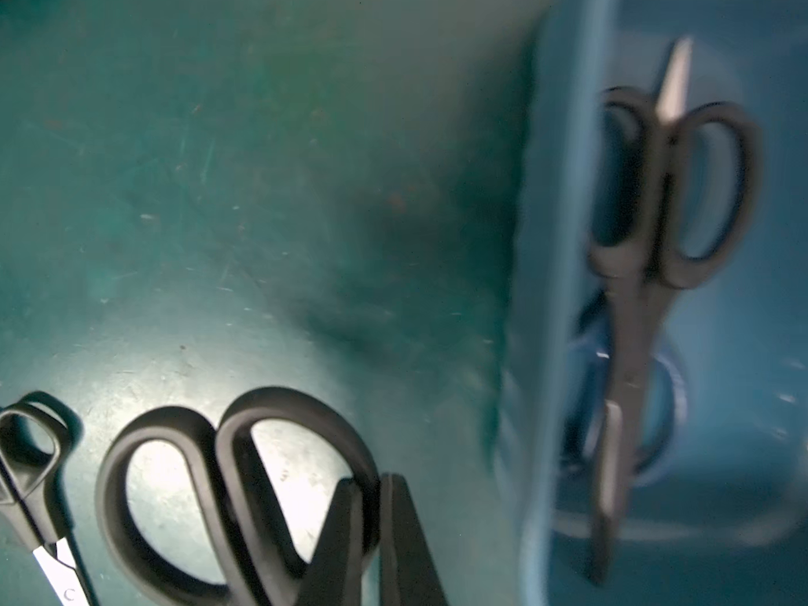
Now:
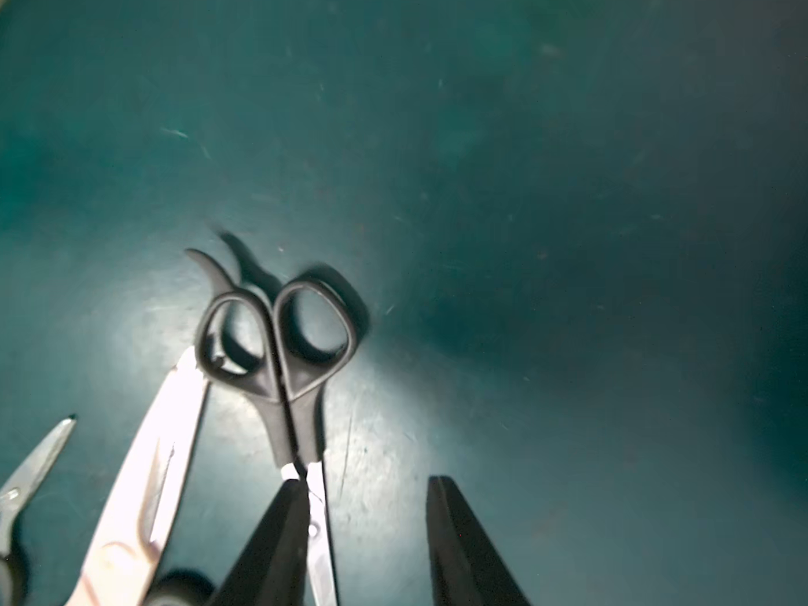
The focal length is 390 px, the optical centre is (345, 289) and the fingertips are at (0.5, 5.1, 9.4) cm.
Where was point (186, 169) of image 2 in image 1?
out of view
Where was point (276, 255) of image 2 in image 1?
out of view
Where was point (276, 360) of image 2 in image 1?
[3, 471]
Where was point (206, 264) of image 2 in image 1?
out of view
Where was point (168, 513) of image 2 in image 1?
out of view
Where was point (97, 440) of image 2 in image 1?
out of view
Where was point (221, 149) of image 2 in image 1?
out of view
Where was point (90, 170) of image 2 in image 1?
out of view
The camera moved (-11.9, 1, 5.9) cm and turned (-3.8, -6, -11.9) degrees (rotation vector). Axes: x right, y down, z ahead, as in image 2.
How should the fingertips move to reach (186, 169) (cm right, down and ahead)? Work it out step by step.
Same point in image 1: out of view, so can't triangulate
Depth by eye ≈ 13.3 cm
Right of the camera ≈ -5.5 cm
Down from the camera ≈ -3.8 cm
Offset = (right, down, depth) − fingertips = (-5.5, -3.8, 13.3) − (0.5, 5.1, 9.4) = (-6.0, -8.9, 3.9) cm
Is that point where the fingertips would close? no
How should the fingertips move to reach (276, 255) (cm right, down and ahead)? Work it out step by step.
Same point in image 1: out of view, so can't triangulate
Depth by eye ≈ 13.4 cm
Right of the camera = (x − centre x) × depth ÷ focal length = (276 − 345) × 13.4 ÷ 390 = -2.4 cm
Down from the camera = (y − centre y) × depth ÷ focal length = (255 − 289) × 13.4 ÷ 390 = -1.2 cm
Offset = (right, down, depth) − fingertips = (-2.4, -1.2, 13.4) − (0.5, 5.1, 9.4) = (-2.9, -6.3, 4.0) cm
Is that point where the fingertips would close? no
